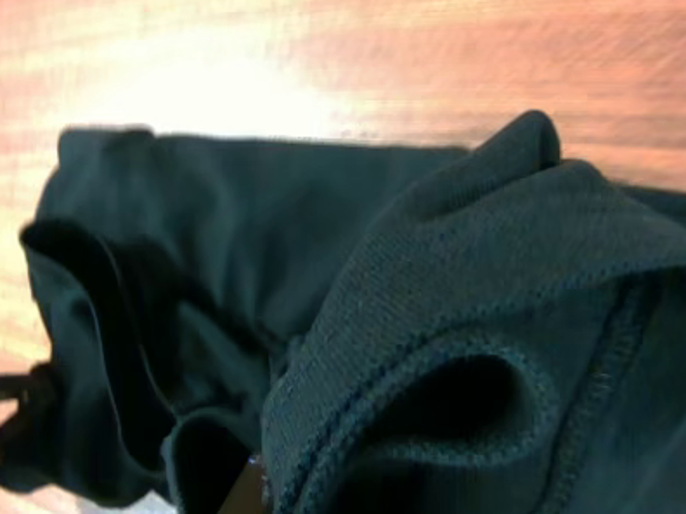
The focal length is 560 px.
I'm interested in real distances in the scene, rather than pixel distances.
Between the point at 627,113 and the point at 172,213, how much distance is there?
0.649 ft

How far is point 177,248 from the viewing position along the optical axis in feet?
0.86

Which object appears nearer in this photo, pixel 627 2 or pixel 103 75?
pixel 627 2

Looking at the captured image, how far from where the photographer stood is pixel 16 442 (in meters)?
0.25

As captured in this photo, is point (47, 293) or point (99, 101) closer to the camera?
point (47, 293)

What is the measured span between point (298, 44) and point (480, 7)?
0.09 m

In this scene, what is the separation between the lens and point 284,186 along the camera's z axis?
0.838 ft

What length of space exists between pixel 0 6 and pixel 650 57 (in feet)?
1.34

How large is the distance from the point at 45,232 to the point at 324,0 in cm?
17.3

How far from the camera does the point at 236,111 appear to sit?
0.29m

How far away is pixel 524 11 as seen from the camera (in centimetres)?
24.1

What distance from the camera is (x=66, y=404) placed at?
0.868ft

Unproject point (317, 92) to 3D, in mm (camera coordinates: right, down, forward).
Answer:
(-13, -81, 276)

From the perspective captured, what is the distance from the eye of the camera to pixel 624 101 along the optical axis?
0.22 m

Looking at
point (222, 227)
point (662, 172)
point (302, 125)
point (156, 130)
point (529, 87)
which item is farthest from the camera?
point (156, 130)

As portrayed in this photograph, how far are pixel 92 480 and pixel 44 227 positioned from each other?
12.3cm

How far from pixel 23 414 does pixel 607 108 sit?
289 mm

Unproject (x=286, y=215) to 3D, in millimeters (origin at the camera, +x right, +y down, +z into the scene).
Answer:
(-26, -19, 252)

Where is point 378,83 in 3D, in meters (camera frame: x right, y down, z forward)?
(0.016, -0.080, 0.264)

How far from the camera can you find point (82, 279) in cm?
24.0

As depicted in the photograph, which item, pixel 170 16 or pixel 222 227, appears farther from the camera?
pixel 170 16

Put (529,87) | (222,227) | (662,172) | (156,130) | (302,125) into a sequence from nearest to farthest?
(662,172) < (529,87) < (222,227) < (302,125) < (156,130)

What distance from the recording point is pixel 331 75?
27.4 cm
